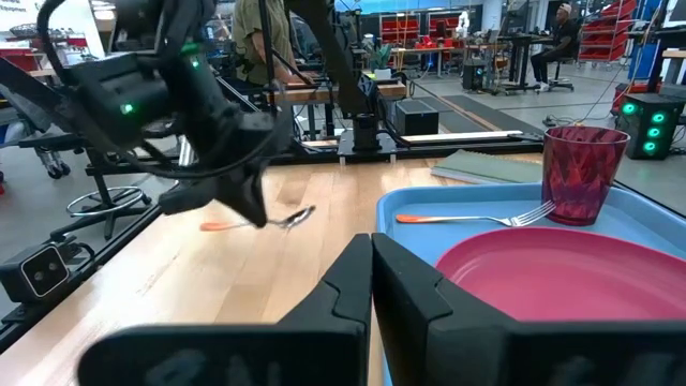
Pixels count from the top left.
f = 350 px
**From this vantage point, how far off is the point at (190, 269)?**
Roughly 0.4 m from the viewpoint.

**From this vantage point, how far off is the point at (437, 69)?**
Roughly 5.1 m from the viewpoint.

**From this vantage point, how far off is the point at (46, 286)?**
Roughly 0.4 m from the viewpoint.

